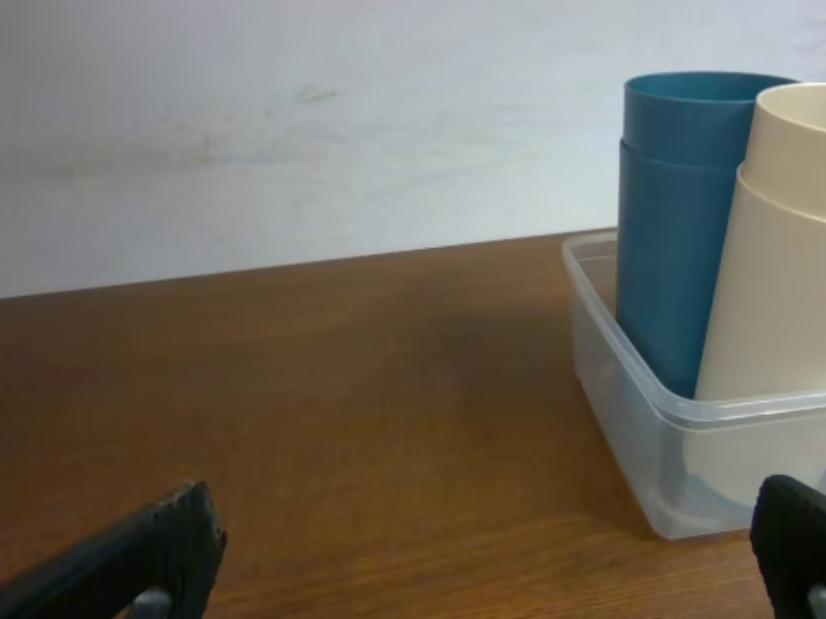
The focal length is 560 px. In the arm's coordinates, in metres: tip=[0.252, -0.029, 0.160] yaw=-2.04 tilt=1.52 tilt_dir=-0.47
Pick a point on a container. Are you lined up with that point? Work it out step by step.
Container: at (649, 420)
Where the gripper would land if it went straight down: below the image
Gap right in the image: about 0.069 m
Gap up in the image: about 0.128 m
Image right, in the arm's axes = (cos(yaw), sin(yaw)) = (cos(-2.04), sin(-2.04)) = (-0.452, -0.892)
Image up, in the arm's axes = (-sin(yaw), cos(yaw)) = (0.892, -0.452)
Move = gap right * image right + gap up * image up = 0.069 * (-0.452, -0.892) + 0.128 * (0.892, -0.452) = (0.083, -0.119) m
Target = tip + move = (0.252, -0.029) + (0.083, -0.119) = (0.335, -0.148) m
Distance to move = sqrt(0.083^2 + (-0.119)^2) = 0.145 m
Lined up (within 0.02 m)? 0.145 >= 0.02, so no
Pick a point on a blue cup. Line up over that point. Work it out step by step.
Blue cup: at (687, 109)
Where the gripper would land if it went straight down: below the image
Gap right in the image: about 0.094 m
Gap up in the image: about 0.204 m
Image right, in the arm's axes = (cos(yaw), sin(yaw)) = (cos(-2.04), sin(-2.04)) = (-0.452, -0.892)
Image up, in the arm's axes = (-sin(yaw), cos(yaw)) = (0.892, -0.452)
Move = gap right * image right + gap up * image up = 0.094 * (-0.452, -0.892) + 0.204 * (0.892, -0.452) = (0.139, -0.176) m
Target = tip + move = (0.252, -0.029) + (0.139, -0.176) = (0.391, -0.205) m
Distance to move = sqrt(0.139^2 + (-0.176)^2) = 0.224 m
Lined up already (within 0.02 m)? 0.224 >= 0.02, so no
